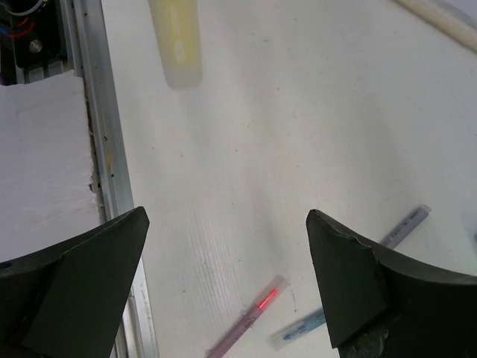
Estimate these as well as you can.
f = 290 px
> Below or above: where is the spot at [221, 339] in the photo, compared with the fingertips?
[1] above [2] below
[2]
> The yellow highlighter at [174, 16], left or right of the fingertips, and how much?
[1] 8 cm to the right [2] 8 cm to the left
[2]
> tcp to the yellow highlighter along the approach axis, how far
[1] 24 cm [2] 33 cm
[2]
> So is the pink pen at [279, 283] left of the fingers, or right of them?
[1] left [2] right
[2]
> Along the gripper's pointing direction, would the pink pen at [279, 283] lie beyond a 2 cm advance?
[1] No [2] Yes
[2]
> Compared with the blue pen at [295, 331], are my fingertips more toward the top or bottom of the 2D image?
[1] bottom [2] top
[2]
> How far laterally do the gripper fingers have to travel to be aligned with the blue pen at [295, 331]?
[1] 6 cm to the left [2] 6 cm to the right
[2]
